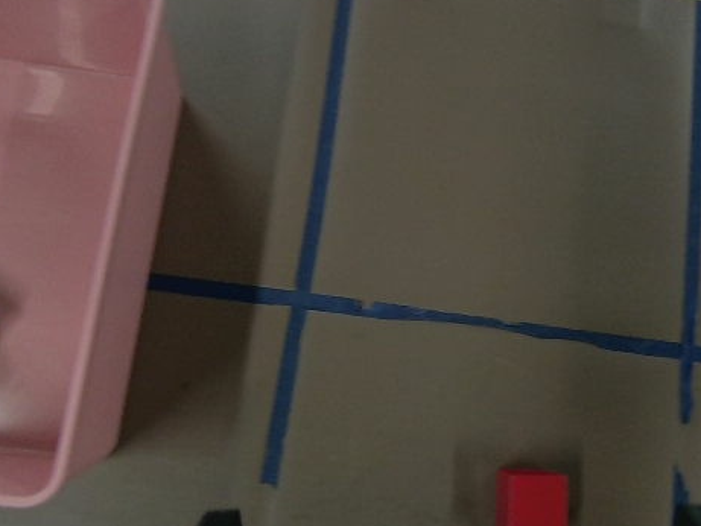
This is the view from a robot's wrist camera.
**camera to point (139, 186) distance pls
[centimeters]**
Depth: 36 cm.

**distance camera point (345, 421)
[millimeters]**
I'd say 404 mm.

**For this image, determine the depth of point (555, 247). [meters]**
About 0.43 m from the camera.

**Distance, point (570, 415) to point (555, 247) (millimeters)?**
~102 mm

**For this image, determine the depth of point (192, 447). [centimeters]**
Around 40 cm.

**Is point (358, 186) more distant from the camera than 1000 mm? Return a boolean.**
False

